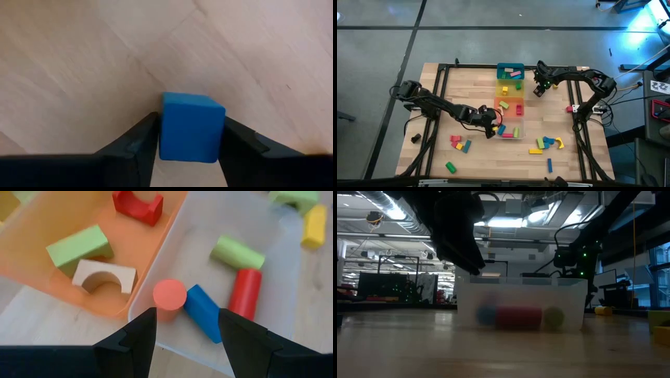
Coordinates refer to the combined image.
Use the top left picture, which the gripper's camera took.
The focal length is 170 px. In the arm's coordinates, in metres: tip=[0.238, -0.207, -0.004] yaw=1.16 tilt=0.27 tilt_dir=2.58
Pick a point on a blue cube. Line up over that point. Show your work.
Blue cube: pixel (190, 127)
Spot straight below the gripper: (182, 122)
Offset right in the picture: about 0.000 m
Offset up in the picture: about 0.004 m
Picture right, in the arm's axes = (cos(yaw), sin(yaw)) = (cos(1.16), sin(1.16)) = (0.399, 0.917)
Picture up, in the arm's axes = (-sin(yaw), cos(yaw)) = (-0.917, 0.399)
Move = offset right * picture right + offset up * picture up = 0.000 * (0.399, 0.917) + 0.004 * (-0.917, 0.399) = (-0.004, 0.002) m
Goal = tip + move = (0.238, -0.207) + (-0.004, 0.002) = (0.234, -0.205) m
Distance to move = sqrt((-0.004)^2 + 0.002^2) = 0.004 m
Already lined up (within 0.02 m)? 0.004 < 0.02, so yes
